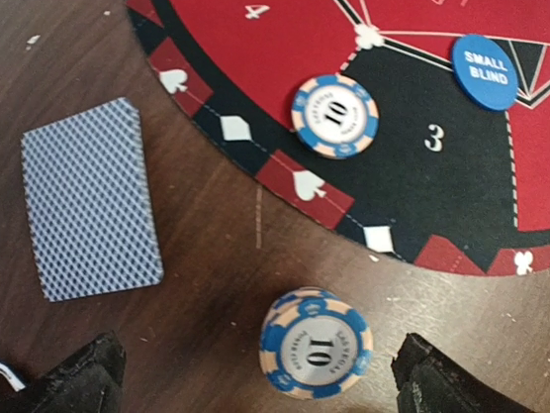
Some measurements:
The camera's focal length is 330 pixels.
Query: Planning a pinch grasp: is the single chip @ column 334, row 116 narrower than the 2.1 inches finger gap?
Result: yes
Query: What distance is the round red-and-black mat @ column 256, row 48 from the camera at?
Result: 6.3 inches
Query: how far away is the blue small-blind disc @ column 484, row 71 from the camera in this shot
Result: 6.0 inches
